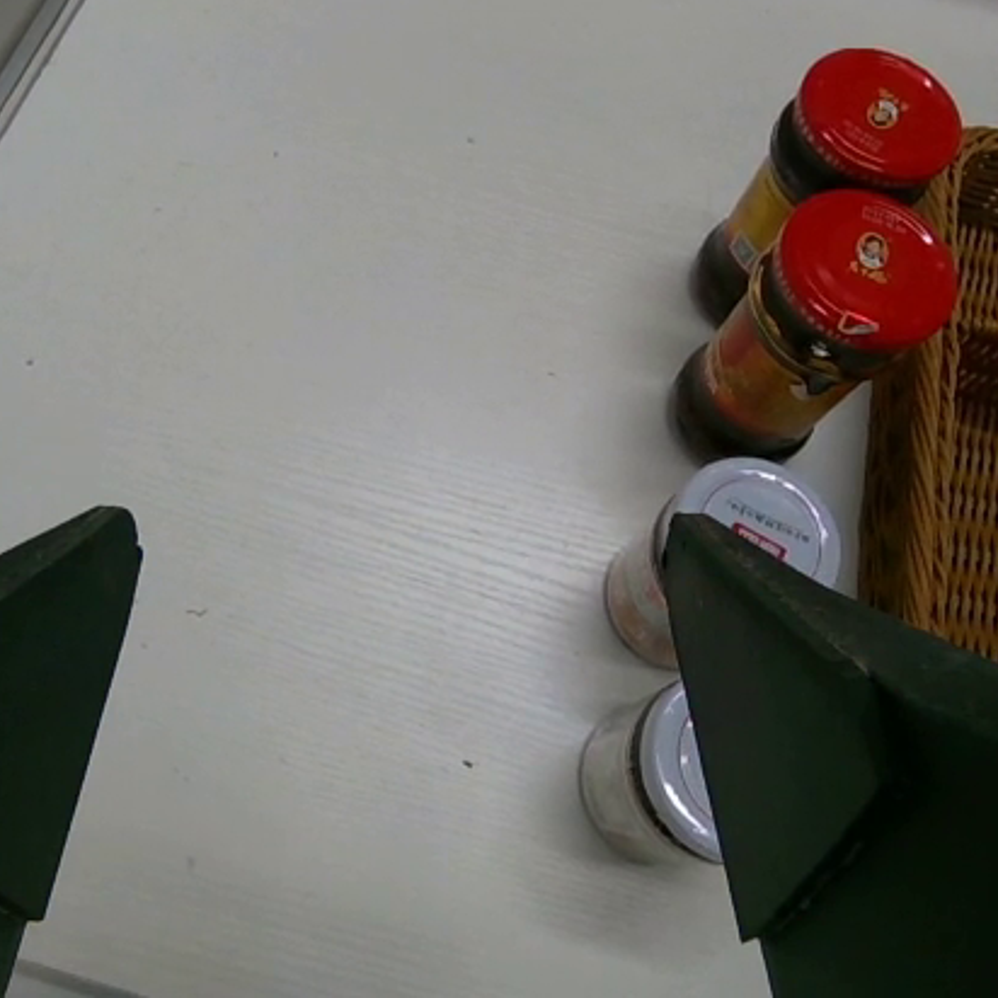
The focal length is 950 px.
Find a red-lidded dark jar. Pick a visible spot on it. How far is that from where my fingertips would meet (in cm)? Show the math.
Where the fingertips would meet: pixel (395, 533), depth ≈ 14.9 cm
Red-lidded dark jar: pixel (870, 124), depth ≈ 36.5 cm
Ahead = object depth - fingertip depth = 36.5 - 14.9 = 21.6 cm
Right of the fingertips ≈ 17.6 cm
Down from the fingertips ≈ -13.3 cm
Total distance = sqrt(ahead^2 + right^2 + down^2) = sqrt(21.6^2 + 17.6^2 + (-13.3)^2) = 30.9 cm
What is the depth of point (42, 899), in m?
0.117
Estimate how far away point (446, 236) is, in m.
0.484
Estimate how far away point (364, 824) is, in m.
0.370
